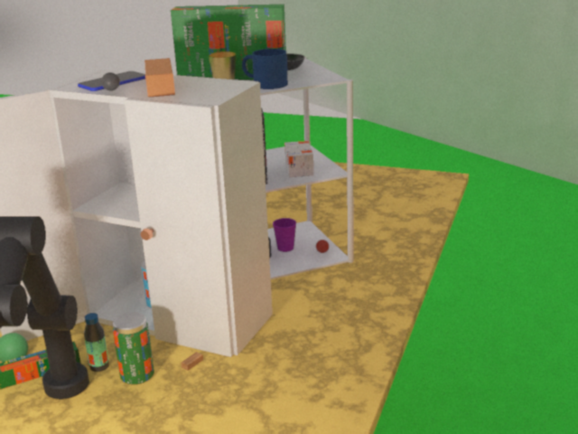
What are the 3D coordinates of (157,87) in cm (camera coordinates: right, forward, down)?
(-27.7, 161.0, -27.3)

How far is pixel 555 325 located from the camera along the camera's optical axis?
3.402 metres

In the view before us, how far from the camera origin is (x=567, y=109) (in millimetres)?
4743

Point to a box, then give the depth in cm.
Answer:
[299, 159], 205.5 cm

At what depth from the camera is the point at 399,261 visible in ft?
7.131

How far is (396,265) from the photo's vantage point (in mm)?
2155

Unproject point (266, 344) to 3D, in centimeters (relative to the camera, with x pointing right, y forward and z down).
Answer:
(-5.3, 182.0, 30.4)

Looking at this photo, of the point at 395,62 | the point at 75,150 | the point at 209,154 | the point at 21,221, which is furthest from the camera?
the point at 395,62

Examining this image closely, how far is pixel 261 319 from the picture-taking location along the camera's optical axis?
74.19 inches

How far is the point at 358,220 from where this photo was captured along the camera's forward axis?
95.95 inches

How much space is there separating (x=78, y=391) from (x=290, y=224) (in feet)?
2.736

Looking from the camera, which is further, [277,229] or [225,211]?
[277,229]

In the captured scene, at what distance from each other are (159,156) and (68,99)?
294mm

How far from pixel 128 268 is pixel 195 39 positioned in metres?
0.635

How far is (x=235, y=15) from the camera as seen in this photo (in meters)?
1.939

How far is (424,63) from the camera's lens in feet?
18.207

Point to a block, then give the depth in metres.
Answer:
(159, 78), 1.603 metres

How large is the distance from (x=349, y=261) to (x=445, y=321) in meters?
1.433

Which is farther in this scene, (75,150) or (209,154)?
(75,150)
